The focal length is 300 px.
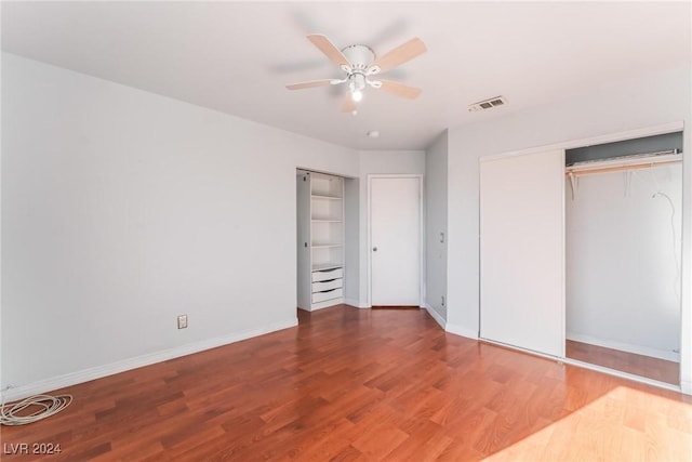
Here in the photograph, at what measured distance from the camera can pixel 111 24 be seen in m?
1.82

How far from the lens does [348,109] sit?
7.97ft

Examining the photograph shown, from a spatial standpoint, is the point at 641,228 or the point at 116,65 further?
the point at 641,228

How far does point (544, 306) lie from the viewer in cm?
298

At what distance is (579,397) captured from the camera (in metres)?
2.23

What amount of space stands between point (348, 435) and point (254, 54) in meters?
2.57

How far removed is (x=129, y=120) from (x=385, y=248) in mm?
3528

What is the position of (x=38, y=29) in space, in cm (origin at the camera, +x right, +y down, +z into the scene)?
(-192, -125, 188)

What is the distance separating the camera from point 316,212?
4996 mm

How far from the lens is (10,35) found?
193cm

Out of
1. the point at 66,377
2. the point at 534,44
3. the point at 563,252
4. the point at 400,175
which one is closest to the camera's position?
the point at 534,44

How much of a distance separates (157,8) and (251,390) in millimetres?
2586

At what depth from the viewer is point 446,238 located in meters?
3.76

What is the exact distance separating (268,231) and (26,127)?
2.15 metres

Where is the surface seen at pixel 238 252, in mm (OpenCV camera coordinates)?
(-1206, 242, 3379)

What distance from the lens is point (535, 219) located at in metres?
3.03

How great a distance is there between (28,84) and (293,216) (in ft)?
8.31

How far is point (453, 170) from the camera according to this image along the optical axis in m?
3.62

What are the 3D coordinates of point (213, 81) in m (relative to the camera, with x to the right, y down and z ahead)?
(-1.11, -1.25, 2.53)

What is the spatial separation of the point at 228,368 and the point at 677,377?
3.81m

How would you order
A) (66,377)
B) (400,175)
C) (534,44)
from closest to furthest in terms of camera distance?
(534,44) → (66,377) → (400,175)

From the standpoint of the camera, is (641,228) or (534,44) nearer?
(534,44)

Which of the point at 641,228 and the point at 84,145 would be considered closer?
the point at 84,145
